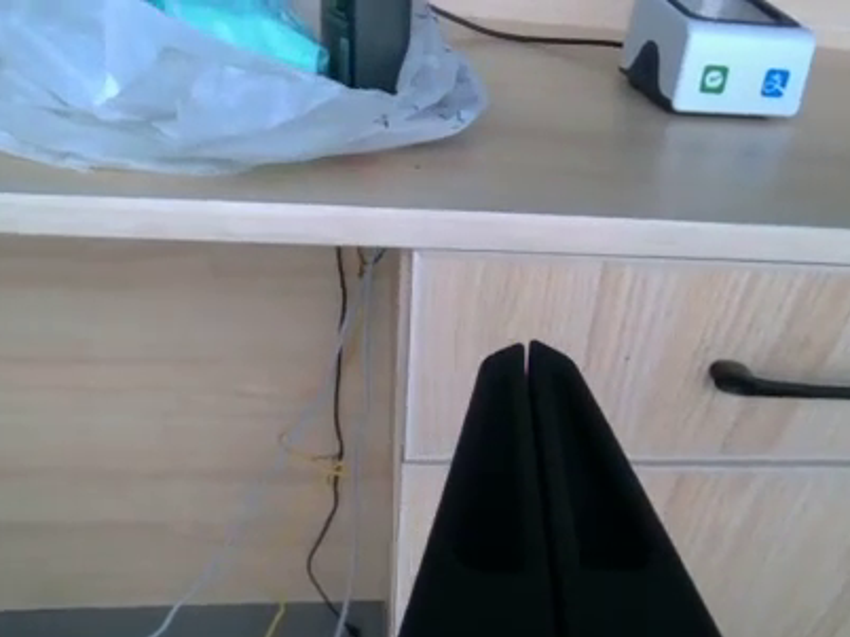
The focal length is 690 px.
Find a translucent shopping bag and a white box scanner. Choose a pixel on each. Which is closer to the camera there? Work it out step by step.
Translucent shopping bag: at (204, 89), depth ~ 25.4 cm
White box scanner: at (719, 51), depth ~ 42.2 cm
Depths: 25.4 < 42.2
Closer to the camera: translucent shopping bag
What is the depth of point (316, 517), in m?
1.075
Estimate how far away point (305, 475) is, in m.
1.016
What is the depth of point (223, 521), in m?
1.065
